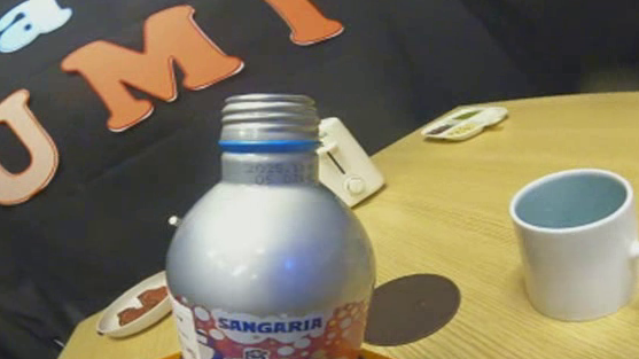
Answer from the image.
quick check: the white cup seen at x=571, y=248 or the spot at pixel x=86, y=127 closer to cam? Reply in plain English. Closer: the white cup seen at x=571, y=248
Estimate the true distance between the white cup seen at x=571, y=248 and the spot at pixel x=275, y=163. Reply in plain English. About 14.7 cm, straight-line.
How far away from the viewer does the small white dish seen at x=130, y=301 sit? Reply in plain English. Looks like 58.0 cm.
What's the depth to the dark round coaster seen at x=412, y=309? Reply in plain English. Around 26.0 cm.
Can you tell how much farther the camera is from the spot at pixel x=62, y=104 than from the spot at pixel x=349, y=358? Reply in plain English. About 52.9 cm further away.
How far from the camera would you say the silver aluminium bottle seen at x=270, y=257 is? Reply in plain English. 9.0 cm.
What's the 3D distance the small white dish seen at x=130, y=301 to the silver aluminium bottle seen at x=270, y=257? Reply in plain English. It comes to 62.9 cm.
